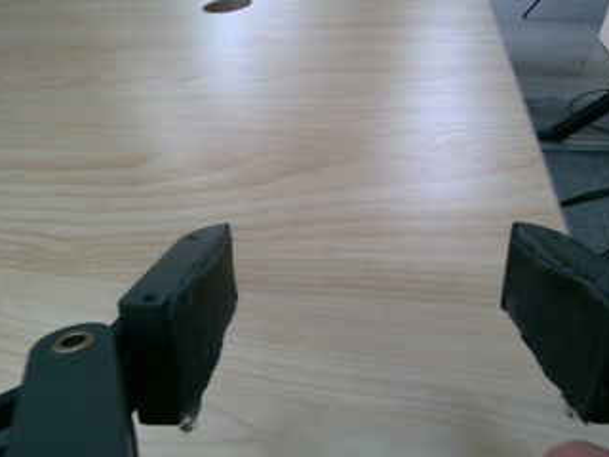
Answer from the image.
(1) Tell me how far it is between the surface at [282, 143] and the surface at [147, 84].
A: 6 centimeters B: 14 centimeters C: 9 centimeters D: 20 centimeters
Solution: B
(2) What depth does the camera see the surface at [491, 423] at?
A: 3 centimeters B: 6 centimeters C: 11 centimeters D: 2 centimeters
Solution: C
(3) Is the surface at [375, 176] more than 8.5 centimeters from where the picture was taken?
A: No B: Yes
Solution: B
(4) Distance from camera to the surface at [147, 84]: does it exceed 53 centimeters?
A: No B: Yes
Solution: A
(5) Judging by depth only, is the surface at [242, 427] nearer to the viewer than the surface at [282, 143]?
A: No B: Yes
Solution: B
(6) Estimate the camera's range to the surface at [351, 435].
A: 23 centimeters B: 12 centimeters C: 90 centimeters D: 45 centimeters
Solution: B
